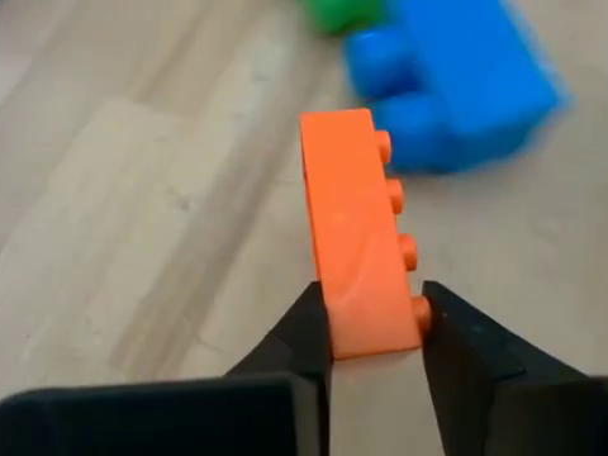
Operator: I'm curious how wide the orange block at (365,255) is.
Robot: 0.7 inches
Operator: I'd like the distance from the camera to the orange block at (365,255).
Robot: 3.6 inches
